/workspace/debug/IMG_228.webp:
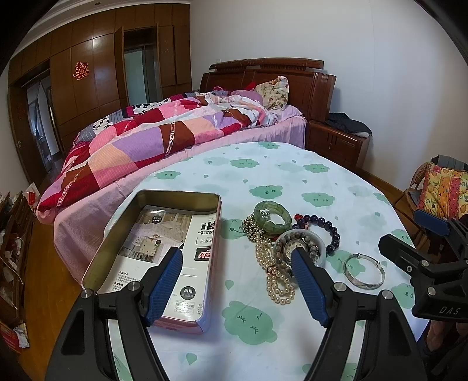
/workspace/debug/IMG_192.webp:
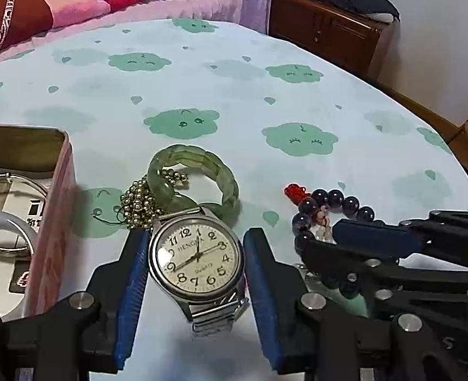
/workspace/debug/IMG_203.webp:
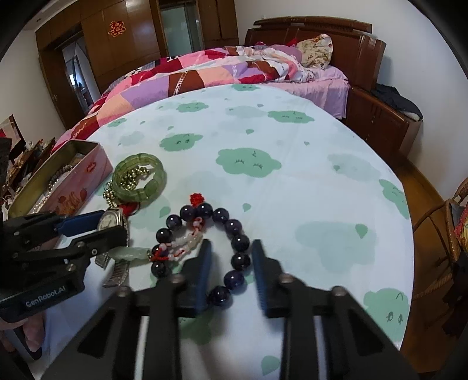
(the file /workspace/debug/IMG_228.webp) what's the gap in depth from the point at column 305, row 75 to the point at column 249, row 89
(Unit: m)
0.34 m
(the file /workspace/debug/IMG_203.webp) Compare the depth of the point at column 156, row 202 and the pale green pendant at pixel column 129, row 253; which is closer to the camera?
the pale green pendant at pixel column 129, row 253
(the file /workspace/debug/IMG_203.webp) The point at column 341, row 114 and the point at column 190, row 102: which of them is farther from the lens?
the point at column 341, row 114
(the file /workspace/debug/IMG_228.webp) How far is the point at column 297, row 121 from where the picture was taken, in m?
1.34 m
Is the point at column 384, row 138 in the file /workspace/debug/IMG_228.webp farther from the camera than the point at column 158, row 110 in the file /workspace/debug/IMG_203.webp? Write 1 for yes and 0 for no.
1
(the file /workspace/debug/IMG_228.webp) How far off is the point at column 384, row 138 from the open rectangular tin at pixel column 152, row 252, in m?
1.83 m
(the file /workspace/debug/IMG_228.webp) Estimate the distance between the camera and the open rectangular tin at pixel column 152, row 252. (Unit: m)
0.23 m
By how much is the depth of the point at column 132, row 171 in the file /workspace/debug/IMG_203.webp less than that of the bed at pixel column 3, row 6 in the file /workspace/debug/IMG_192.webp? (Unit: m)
0.39 m
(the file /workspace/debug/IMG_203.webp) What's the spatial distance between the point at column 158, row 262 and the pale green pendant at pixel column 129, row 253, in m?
0.03 m
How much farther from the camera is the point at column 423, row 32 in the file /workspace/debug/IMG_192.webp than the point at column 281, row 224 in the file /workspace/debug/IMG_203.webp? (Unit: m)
1.18 m
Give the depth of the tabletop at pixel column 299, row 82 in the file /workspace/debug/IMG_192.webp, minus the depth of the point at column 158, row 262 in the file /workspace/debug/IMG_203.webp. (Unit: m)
0.24 m
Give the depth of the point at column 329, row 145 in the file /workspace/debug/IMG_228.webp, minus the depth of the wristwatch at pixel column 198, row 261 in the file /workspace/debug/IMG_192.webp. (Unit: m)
1.18 m
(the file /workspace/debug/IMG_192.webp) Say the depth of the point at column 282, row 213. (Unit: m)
0.23 m
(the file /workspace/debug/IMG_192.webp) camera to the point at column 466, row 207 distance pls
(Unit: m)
0.25 m
